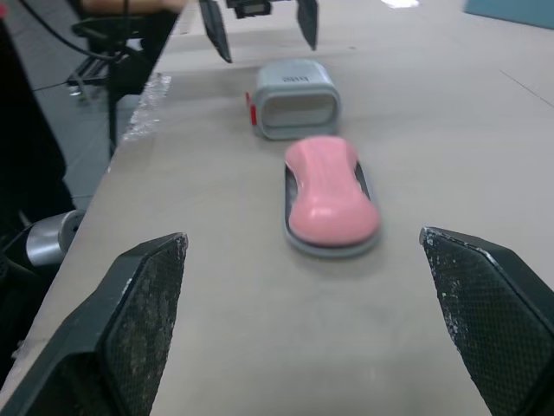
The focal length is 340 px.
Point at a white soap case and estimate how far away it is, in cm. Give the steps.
Pixel: (295, 101)
Edges: (248, 104), (337, 93)
Apparent size = √((337 − 248)² + (104 − 93)²) = 90 px
Physical size ≈ 7.0 cm
Depth = focal length × physical size ÷ apparent size = 340 × 7.0 ÷ 90 = 26.4 cm
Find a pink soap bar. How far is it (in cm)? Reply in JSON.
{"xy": [333, 212], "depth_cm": 18.1}
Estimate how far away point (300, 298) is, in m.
0.164
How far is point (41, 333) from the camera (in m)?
0.157
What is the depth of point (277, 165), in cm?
24.9
